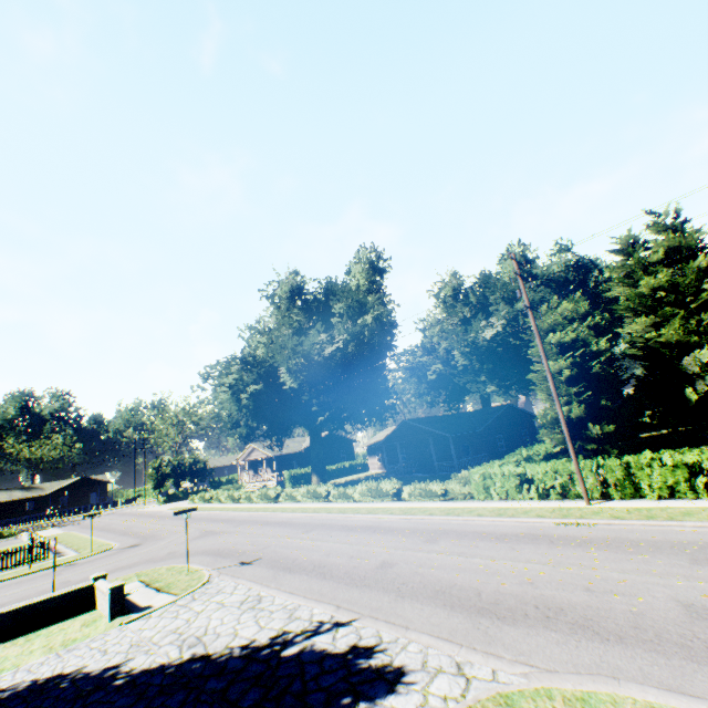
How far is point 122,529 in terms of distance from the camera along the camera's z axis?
32.9 meters

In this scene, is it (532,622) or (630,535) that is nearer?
(532,622)

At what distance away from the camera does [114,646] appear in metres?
9.33

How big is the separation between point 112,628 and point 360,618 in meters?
7.76

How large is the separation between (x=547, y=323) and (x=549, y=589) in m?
23.1

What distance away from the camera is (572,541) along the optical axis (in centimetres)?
1141

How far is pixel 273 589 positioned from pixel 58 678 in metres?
5.36

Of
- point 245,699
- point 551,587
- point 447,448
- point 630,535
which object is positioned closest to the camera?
point 245,699

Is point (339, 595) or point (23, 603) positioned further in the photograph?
point (23, 603)

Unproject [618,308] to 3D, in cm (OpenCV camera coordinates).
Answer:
(3087, -535, 4125)

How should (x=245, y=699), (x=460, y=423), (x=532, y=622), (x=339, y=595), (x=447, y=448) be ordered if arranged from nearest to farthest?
(x=245, y=699)
(x=532, y=622)
(x=339, y=595)
(x=460, y=423)
(x=447, y=448)

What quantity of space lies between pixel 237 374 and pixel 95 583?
69.9 feet

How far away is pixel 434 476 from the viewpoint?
3406 centimetres

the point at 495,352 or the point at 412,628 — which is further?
the point at 495,352

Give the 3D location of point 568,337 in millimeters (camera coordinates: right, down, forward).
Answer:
(18037, -1352, 29828)

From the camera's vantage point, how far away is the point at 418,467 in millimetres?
43156

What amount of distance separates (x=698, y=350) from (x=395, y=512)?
37408 millimetres

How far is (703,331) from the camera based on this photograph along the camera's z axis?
3650 cm

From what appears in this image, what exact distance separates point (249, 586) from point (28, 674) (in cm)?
554

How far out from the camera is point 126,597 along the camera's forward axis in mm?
12781

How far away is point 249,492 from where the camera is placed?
36.8 meters

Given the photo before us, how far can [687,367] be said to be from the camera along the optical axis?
120ft

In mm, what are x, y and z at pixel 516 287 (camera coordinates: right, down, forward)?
(20644, -8526, 45094)
